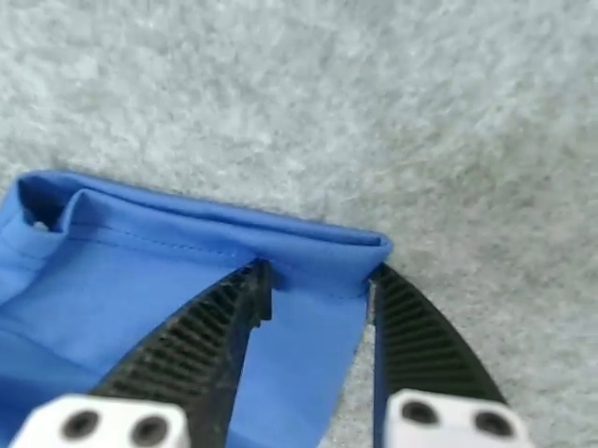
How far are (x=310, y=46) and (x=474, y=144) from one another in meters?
0.044

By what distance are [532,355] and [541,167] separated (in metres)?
0.063

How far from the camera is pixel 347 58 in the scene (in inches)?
3.73

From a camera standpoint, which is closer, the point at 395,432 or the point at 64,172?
the point at 395,432

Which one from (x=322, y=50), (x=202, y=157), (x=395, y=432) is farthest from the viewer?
(x=202, y=157)

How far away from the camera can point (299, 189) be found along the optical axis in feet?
0.378

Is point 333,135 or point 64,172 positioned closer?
point 333,135

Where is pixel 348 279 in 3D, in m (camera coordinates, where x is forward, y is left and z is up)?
(0.127, -0.016, -0.018)

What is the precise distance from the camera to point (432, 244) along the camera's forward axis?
0.378 feet

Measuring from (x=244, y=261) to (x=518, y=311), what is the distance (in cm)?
8.1

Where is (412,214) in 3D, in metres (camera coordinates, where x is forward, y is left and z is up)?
(0.112, -0.031, 0.001)

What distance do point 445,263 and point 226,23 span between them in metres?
0.083

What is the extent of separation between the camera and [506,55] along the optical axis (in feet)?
0.288

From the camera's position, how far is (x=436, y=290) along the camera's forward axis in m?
0.123

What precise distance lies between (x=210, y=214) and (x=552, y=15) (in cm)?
9.4

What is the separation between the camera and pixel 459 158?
10.1cm

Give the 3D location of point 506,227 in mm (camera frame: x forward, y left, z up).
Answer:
(108, -54, -2)

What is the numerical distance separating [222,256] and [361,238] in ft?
0.146

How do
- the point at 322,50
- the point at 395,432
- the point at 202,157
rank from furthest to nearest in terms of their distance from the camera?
the point at 202,157, the point at 322,50, the point at 395,432

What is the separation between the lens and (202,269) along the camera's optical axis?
13.9cm

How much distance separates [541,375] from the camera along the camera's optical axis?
5.24 inches

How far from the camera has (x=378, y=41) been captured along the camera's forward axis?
92 millimetres

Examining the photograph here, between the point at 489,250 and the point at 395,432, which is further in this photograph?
the point at 489,250
